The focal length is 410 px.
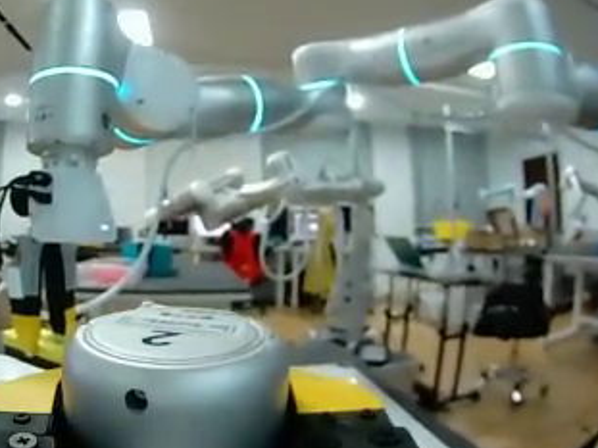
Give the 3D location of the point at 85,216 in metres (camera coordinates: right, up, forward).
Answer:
(-0.207, 0.006, 0.361)

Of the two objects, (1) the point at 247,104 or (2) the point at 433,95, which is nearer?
(1) the point at 247,104

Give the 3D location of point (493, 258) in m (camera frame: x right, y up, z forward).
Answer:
(2.313, -0.419, 4.398)

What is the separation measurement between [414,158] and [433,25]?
5.106 metres

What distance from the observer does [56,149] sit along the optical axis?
343mm

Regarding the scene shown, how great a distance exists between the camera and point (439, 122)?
17.111 feet

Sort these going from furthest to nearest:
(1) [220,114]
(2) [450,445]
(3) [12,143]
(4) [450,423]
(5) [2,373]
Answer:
(3) [12,143] → (4) [450,423] → (1) [220,114] → (5) [2,373] → (2) [450,445]

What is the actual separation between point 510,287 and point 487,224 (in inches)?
86.55

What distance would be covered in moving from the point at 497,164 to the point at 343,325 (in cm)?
393.9

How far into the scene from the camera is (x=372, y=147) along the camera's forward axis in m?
5.312

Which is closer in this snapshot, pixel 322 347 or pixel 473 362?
pixel 322 347

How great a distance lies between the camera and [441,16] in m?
2.967

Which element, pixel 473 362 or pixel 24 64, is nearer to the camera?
pixel 473 362

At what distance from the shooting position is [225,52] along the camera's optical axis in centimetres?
357.9

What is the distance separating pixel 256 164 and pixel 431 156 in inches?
93.47

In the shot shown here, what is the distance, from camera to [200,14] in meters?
2.828

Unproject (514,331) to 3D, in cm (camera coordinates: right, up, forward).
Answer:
(127.8, -60.9, 206.3)

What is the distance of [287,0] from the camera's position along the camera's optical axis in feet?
9.044

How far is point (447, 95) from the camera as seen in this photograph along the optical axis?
4641 mm

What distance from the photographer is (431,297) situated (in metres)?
3.840

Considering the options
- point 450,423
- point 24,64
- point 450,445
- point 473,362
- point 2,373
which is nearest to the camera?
point 450,445

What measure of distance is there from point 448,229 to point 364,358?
318.3cm

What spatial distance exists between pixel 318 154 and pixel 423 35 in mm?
4726
